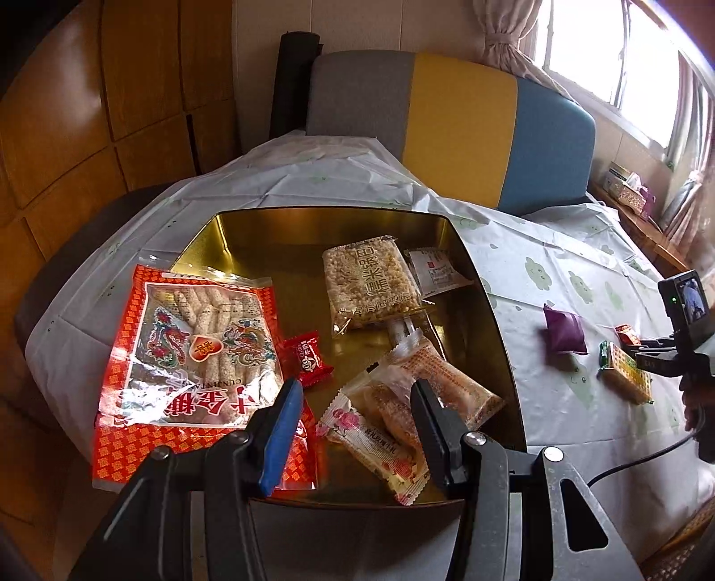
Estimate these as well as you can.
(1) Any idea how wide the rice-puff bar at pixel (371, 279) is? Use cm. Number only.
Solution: 7.5
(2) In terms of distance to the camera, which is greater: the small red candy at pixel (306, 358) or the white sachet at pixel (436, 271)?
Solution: white sachet
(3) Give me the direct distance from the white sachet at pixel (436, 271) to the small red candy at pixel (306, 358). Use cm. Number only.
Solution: 14.4
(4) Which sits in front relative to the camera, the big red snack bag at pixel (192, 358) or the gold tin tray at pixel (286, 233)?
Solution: big red snack bag
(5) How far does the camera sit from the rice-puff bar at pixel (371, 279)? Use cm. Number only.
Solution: 23.5
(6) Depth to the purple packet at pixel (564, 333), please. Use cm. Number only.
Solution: 21.9
